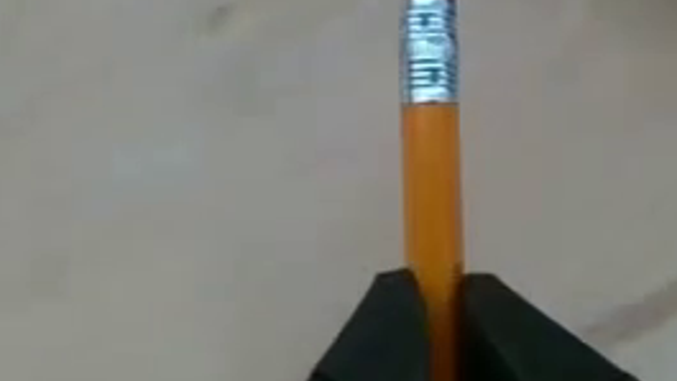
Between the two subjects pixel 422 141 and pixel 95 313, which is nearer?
pixel 422 141

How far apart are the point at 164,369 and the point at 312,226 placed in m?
0.036

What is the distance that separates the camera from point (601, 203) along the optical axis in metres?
0.157

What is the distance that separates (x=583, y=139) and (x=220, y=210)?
0.234ft

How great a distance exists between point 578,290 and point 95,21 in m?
0.106

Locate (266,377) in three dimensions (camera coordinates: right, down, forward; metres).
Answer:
(-0.012, 0.033, 0.148)

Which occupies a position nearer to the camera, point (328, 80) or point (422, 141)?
point (422, 141)

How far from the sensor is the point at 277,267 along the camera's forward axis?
0.152 meters

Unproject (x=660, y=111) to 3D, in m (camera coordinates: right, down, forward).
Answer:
(0.064, -0.016, 0.162)

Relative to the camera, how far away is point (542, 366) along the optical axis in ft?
0.255

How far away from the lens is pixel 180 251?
152mm

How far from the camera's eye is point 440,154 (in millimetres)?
103

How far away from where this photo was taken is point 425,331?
0.087 metres

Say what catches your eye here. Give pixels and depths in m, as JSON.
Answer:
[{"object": "orange pencil", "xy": [430, 149], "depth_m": 0.103}]

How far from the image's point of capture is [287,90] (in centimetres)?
16.0

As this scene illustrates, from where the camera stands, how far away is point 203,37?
16.2cm

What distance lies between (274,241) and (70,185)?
0.039 meters

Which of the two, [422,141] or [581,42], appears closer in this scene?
[422,141]
